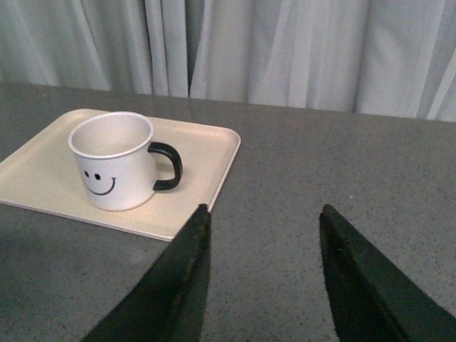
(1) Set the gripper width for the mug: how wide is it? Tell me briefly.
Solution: The breadth of the mug is about 0.097 m.
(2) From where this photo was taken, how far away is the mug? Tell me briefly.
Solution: The range from the camera to the mug is 0.462 m.
